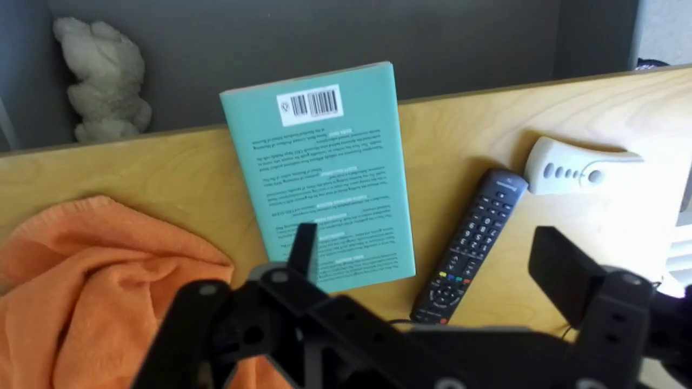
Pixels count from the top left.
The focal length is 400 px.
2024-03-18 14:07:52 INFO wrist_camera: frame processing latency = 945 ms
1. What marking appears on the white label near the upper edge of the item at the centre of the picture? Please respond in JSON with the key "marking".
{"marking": "barcode"}
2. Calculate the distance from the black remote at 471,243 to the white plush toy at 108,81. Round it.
0.49 m
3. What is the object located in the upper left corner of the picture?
A pale plush toy
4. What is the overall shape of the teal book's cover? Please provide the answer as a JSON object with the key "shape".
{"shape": "rectangular"}
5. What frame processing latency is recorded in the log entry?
The recorded frame processing latency is 945 ms.
